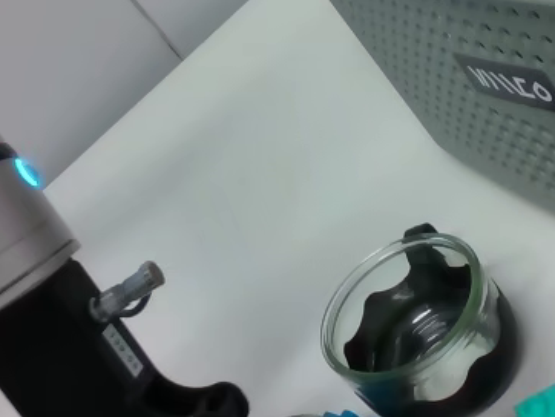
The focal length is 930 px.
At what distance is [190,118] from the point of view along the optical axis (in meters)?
0.731

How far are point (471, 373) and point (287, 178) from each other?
0.252 m

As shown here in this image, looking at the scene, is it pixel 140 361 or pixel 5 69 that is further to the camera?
pixel 5 69

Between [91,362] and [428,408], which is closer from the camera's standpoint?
[91,362]

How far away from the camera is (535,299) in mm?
404

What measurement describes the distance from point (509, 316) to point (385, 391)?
6.2cm

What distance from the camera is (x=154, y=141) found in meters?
0.744

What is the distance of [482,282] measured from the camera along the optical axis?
362mm

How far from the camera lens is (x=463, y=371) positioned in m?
0.358

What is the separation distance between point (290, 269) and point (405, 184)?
8.0 centimetres

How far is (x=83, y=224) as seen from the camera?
72.0cm

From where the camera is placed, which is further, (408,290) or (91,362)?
(408,290)

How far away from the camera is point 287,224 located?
555mm

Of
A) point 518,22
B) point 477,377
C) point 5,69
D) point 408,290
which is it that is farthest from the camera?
point 5,69

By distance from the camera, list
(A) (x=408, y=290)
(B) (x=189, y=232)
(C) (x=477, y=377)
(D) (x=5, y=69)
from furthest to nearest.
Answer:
1. (D) (x=5, y=69)
2. (B) (x=189, y=232)
3. (A) (x=408, y=290)
4. (C) (x=477, y=377)

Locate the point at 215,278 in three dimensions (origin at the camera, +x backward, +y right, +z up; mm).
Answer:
(-563, -37, -42)

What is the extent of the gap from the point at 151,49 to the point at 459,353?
0.581 m

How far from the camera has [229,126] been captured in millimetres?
685

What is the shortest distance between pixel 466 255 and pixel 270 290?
0.168 meters

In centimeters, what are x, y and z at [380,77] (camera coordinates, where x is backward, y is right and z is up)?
(-60.2, 6.8, 8.6)

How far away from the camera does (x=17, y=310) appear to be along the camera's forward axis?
314mm

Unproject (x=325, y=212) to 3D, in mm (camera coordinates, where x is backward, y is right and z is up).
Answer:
(-539, 28, -2)

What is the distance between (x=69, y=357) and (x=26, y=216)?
0.050m
